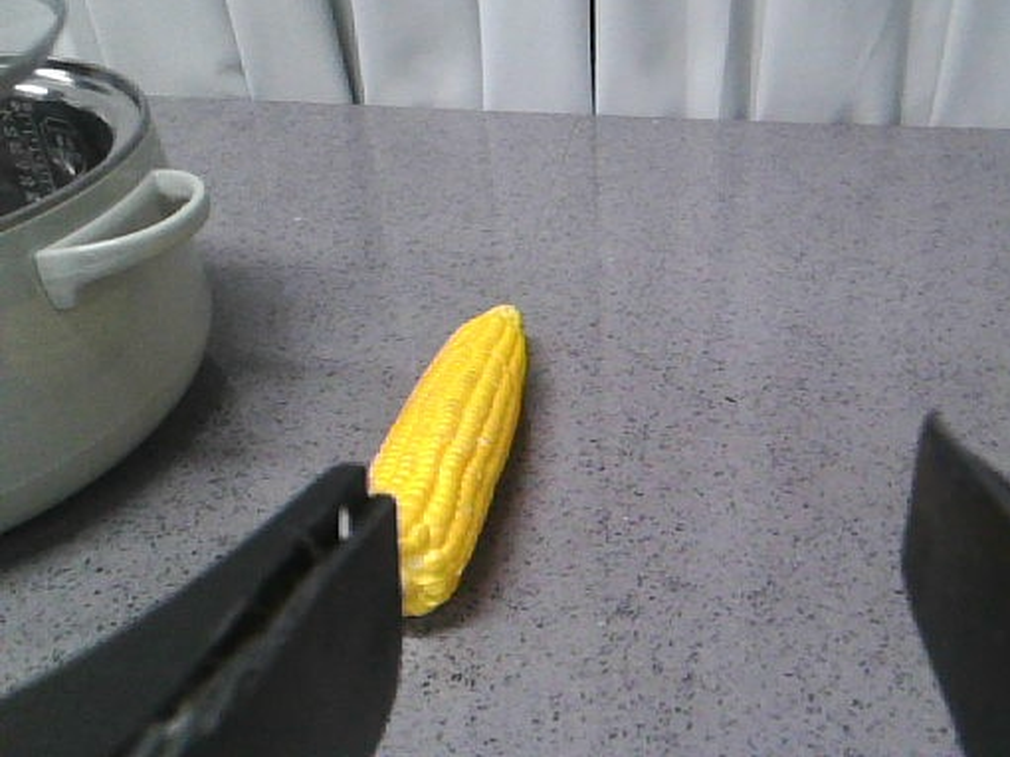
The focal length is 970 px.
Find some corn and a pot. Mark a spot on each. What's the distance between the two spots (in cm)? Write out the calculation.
Corn: pixel (442, 454), depth: about 36.5 cm
Pot: pixel (103, 282), depth: about 36.7 cm
Gap across the image: about 14.2 cm
Depth gap = 36.7 - 36.5 = 0.2 cm
Distance = sqrt(gap across the image^2 + depth gap^2) = sqrt(14.2^2 + 0.2^2) = 14.2 cm
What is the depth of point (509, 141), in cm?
74.3
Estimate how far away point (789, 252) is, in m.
0.596
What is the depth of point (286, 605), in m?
0.086
